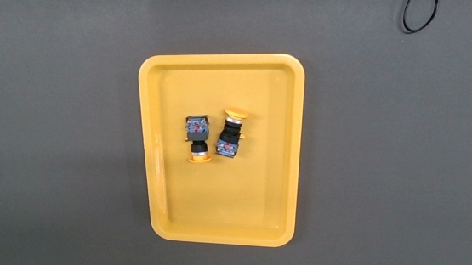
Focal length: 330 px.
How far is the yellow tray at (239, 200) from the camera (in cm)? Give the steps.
Physical span ≈ 33.7 cm
Edge pixels: (221, 54), (221, 243)
Span in the image = 243 - 54 = 189 px
Distance = focal length · physical span / span in the image = 330 · 33.7 / 189 = 58.8 cm
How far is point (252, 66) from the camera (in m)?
0.527
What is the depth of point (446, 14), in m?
0.472
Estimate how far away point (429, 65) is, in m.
0.496
